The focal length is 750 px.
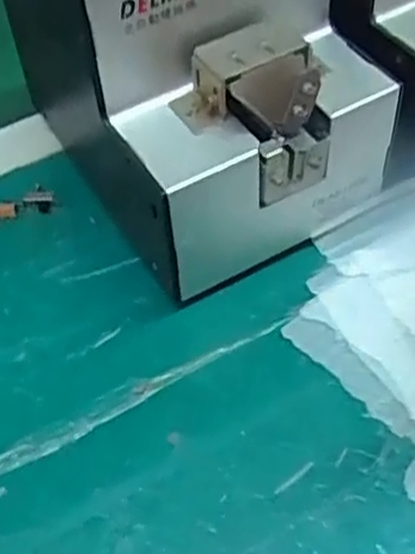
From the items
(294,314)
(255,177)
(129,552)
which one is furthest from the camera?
(294,314)

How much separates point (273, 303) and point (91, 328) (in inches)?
3.57

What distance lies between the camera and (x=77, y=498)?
1.039 feet

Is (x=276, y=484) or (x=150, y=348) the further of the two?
(x=150, y=348)

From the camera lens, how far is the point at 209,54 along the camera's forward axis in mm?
326

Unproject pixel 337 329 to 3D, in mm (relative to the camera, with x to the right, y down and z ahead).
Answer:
(62, 25, 358)

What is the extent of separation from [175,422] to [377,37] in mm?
207

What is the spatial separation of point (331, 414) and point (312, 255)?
8.9cm

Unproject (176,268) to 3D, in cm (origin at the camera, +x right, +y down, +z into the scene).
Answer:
(-1.4, -0.4, 34.5)

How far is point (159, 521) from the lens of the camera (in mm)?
309

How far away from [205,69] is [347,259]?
0.403 feet

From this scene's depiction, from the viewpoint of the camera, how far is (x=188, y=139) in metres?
0.330

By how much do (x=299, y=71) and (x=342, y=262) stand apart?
0.332 ft

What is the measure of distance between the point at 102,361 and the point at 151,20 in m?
0.154

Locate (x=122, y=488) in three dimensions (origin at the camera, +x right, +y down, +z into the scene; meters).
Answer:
(-0.036, 0.090, 0.319)

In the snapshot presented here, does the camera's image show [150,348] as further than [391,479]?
Yes

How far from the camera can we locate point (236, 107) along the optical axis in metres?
0.324

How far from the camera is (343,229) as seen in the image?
392 mm

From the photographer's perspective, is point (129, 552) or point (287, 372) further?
point (287, 372)

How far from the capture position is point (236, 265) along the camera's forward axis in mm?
369

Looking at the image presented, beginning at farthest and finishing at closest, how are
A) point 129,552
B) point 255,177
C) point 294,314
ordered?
point 294,314 > point 255,177 > point 129,552

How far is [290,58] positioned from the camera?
325 mm

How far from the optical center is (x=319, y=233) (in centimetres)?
38.8
